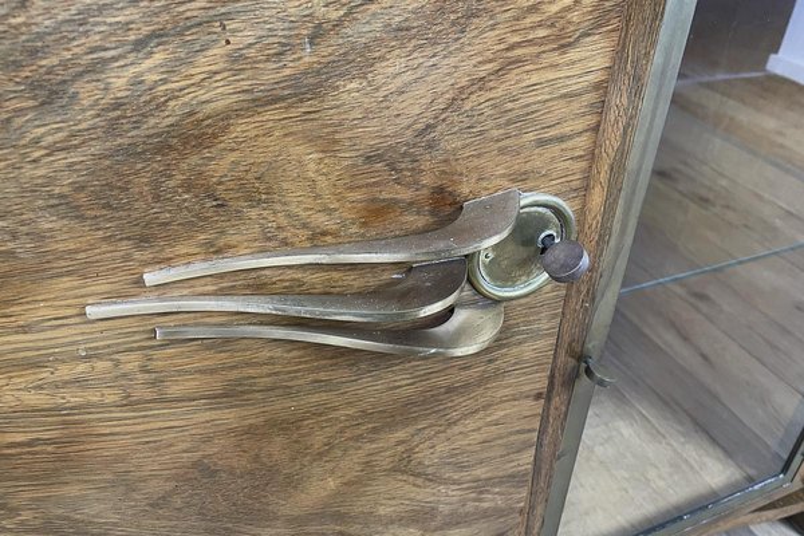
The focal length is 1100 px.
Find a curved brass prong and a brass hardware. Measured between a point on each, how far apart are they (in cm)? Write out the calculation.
Curved brass prong: at (351, 308), depth: about 41.3 cm
Brass hardware: at (428, 286), depth: about 42.3 cm
Gap across the image: about 3.0 cm
Depth gap = 42.3 - 41.3 = 1.0 cm
Total distance = sqrt(gap across the image^2 + depth gap^2) = sqrt(3.0^2 + 1.0^2) = 3.2 cm
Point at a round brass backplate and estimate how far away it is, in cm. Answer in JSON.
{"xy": [521, 249], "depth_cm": 44.7}
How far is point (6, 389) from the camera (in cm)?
40.6
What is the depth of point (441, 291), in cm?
41.9
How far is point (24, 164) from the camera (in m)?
0.363
